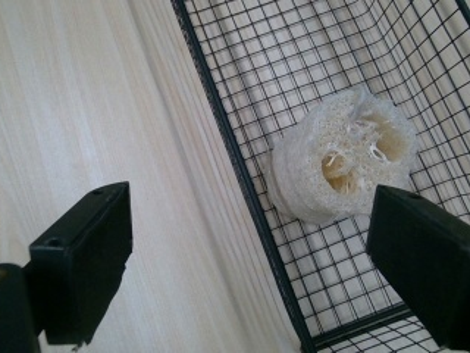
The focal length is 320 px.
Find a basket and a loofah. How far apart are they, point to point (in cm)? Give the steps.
Basket: at (282, 52), depth: about 25.2 cm
Loofah: at (347, 150), depth: about 15.7 cm
Difference across the image: about 8.7 cm
Depth difference = 25.2 - 15.7 = 9.5 cm
Straight-line distance = sqrt(difference across the image^2 + depth difference^2) = sqrt(8.7^2 + 9.5^2) = 12.9 cm
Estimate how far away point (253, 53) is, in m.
0.25
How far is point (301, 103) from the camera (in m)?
0.24
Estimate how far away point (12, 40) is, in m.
0.26
